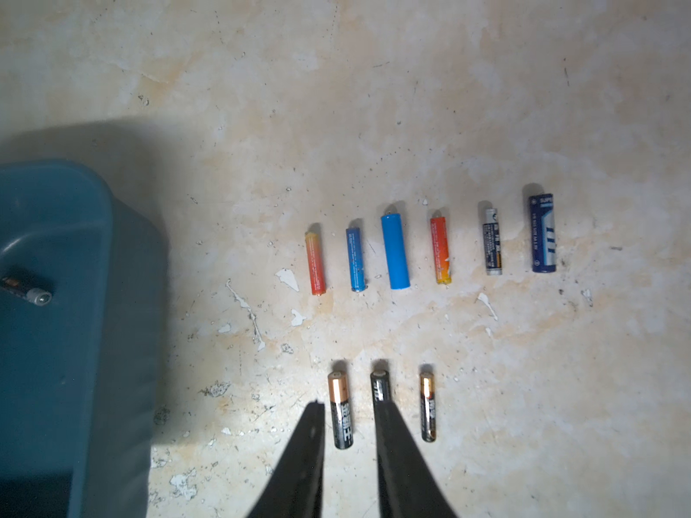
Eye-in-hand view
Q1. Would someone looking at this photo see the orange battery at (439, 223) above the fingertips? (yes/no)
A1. yes

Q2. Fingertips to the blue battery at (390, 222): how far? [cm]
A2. 13.0

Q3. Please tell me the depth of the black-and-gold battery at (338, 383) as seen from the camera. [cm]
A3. 20.5

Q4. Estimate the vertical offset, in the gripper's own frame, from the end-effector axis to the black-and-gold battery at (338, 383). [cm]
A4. down by 8.0

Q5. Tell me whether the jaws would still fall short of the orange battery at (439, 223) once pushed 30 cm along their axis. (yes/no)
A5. no

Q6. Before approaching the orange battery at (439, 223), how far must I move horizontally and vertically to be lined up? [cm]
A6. right by 6.8, up by 1.7

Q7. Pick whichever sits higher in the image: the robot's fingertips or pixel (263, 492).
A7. the robot's fingertips

